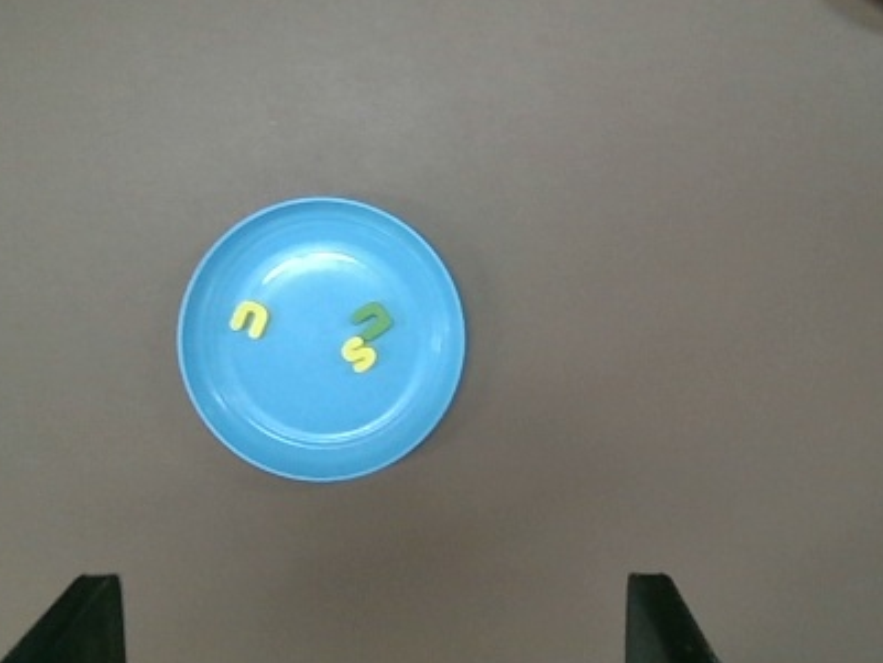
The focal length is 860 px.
width of the blue plate in scene: 197 mm.
camera range to the blue plate: 607 mm.
